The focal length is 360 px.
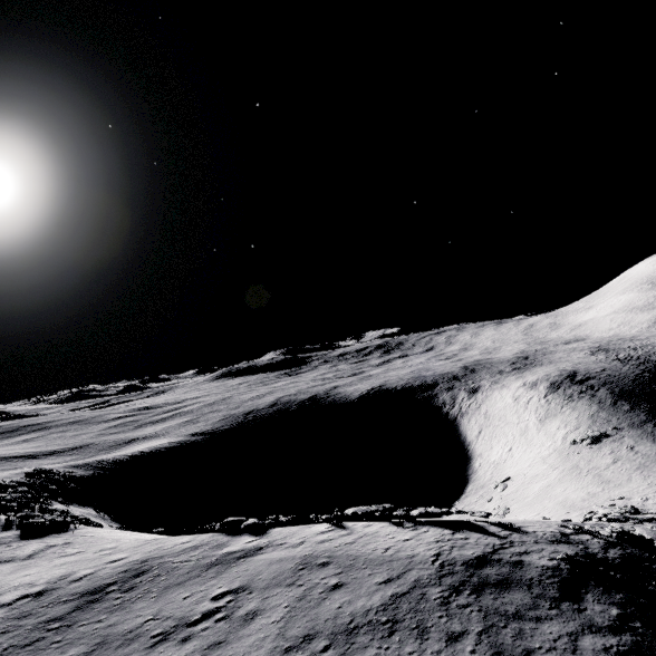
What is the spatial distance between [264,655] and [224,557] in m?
6.67

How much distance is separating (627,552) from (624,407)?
53201 millimetres

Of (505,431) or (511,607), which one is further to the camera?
(505,431)

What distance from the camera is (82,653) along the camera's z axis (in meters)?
11.6

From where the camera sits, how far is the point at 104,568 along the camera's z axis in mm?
16912

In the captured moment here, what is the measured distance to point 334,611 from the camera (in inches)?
460

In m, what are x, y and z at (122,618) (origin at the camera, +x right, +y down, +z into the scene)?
(-7.44, 10.54, 12.98)

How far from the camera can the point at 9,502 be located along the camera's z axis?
3468 cm

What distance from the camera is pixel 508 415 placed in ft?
234

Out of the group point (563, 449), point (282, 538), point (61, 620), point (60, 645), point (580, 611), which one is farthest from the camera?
point (563, 449)

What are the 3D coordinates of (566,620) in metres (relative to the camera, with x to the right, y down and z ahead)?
(7.16, 8.82, 10.74)

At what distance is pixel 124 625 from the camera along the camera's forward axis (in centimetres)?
1260

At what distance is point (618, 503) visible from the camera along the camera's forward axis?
35.4 metres

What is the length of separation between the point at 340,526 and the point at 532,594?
9018 millimetres

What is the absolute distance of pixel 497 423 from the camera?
236ft

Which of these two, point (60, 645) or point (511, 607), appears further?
point (60, 645)

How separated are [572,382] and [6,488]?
290 ft

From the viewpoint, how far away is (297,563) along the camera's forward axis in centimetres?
1462

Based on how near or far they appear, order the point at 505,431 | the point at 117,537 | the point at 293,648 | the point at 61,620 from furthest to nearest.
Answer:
the point at 505,431 → the point at 117,537 → the point at 61,620 → the point at 293,648

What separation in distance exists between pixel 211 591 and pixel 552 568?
42.3 ft

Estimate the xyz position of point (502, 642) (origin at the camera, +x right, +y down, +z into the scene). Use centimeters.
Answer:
(486, 876, 995)

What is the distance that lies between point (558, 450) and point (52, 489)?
7020 centimetres

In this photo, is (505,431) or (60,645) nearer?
(60,645)
